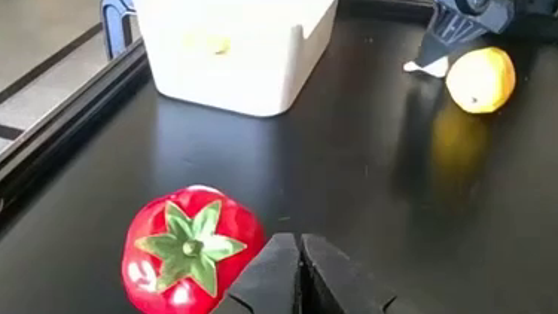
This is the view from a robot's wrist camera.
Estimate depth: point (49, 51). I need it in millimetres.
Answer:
Its depth is about 2388 mm.
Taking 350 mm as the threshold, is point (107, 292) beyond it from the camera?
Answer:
No
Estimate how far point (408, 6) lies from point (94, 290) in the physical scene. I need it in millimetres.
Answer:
Straight line: 479 mm.
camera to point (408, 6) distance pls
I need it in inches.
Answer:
Depth: 22.8 in.
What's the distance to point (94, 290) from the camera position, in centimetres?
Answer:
About 26.0 cm.
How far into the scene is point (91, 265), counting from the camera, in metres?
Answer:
Its depth is about 0.274 m.
